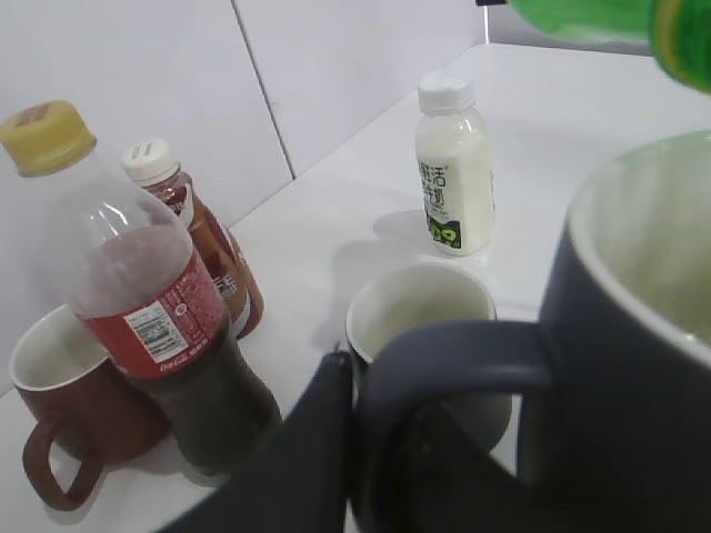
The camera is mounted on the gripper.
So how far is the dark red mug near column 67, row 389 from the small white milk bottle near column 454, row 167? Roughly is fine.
286 millimeters
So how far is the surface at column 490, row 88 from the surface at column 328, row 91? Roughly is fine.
205 millimeters
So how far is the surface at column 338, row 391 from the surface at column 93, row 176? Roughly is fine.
175 millimeters
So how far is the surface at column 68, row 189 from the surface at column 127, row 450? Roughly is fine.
199 millimeters
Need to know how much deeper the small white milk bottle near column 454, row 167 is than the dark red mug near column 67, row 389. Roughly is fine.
87 millimeters
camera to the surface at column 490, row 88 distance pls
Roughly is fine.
661 millimeters
